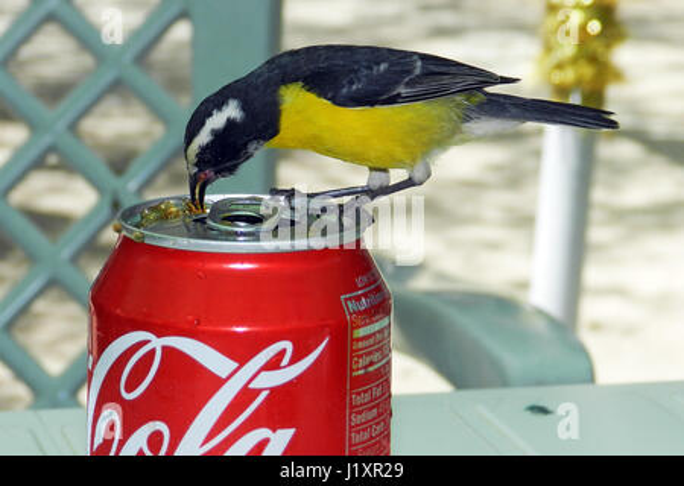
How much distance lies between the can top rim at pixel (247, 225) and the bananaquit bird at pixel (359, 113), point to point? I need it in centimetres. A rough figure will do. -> 4
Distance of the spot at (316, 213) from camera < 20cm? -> No.
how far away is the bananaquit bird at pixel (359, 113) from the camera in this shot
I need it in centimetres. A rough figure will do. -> 45
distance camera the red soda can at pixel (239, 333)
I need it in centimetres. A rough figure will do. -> 41
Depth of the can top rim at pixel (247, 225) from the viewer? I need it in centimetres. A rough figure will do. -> 42
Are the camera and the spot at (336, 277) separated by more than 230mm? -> Yes.
